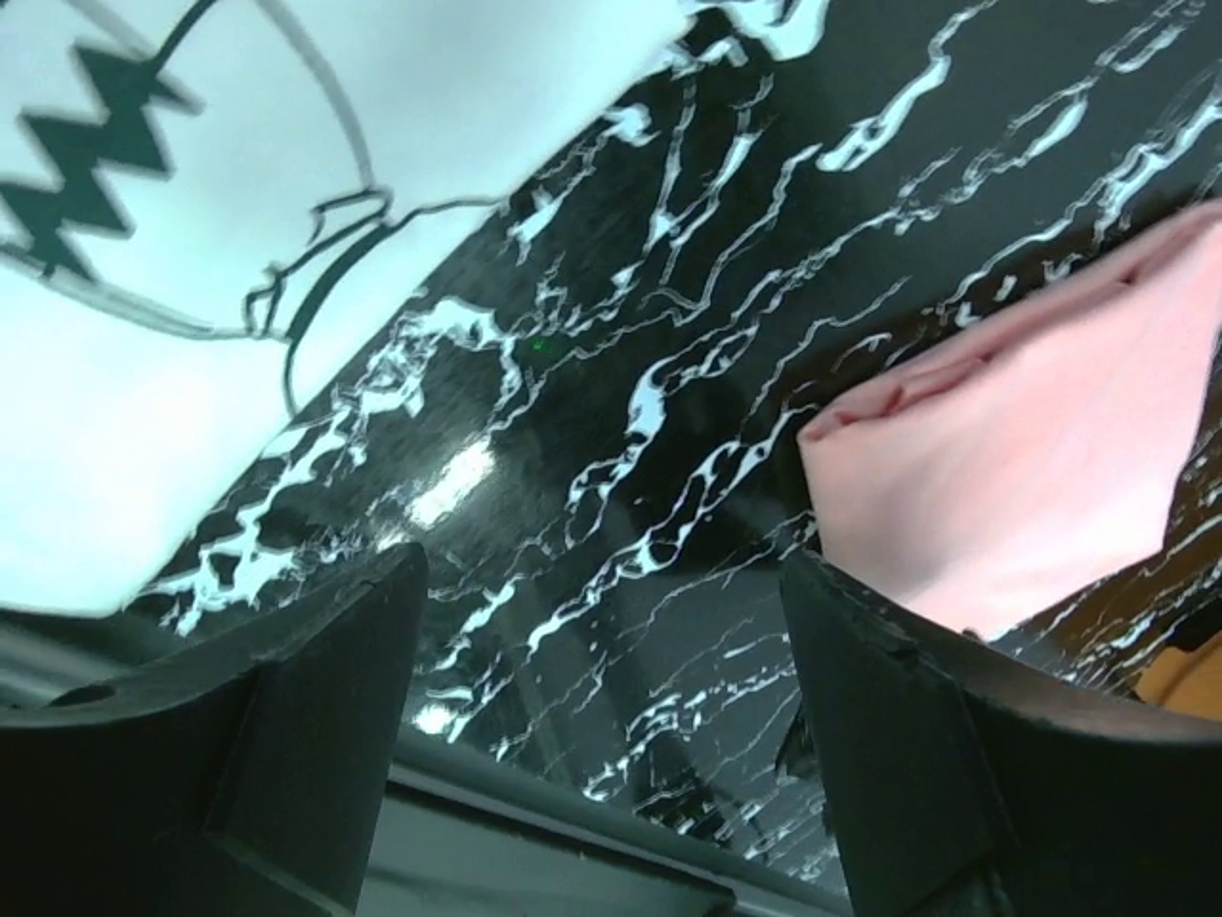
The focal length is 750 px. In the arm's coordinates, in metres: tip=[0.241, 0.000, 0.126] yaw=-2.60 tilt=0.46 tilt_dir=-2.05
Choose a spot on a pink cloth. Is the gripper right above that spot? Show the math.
Pink cloth: pixel (999, 472)
Where the gripper would land: (467, 324)
Error right in the image ≈ 0.234 m
Error up in the image ≈ -0.102 m
Image right, in the arm's axes = (cos(yaw), sin(yaw)) = (cos(-2.60), sin(-2.60)) = (-0.857, -0.516)
Image up, in the arm's axes = (-sin(yaw), cos(yaw)) = (0.516, -0.857)
Move = error right × image right + error up × image up = 0.234 × (-0.857, -0.516) + (-0.102) × (0.516, -0.857) = (-0.253, -0.033) m
Target = tip + move = (0.241, 0.000) + (-0.253, -0.033) = (-0.012, -0.033) m
Distance to move = √((-0.253)² + (-0.033)²) = 0.255 m
Lined up (within 0.02 m)? 0.255 ≥ 0.02, so no
